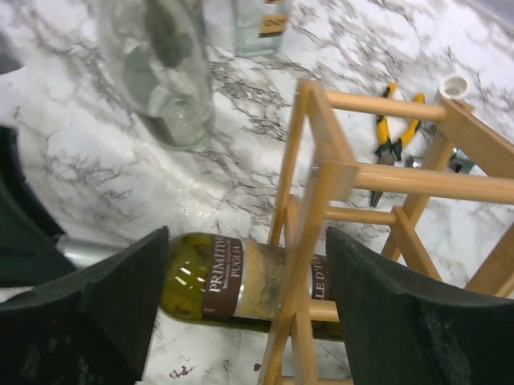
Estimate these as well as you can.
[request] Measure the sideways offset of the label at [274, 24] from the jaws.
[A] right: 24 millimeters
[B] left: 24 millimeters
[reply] A
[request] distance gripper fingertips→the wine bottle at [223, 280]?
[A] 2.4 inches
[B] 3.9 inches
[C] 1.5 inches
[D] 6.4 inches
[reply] B
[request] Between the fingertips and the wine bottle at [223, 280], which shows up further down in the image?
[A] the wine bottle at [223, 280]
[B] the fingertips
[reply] A
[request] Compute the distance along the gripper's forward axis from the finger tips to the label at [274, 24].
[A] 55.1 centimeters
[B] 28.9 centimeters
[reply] B
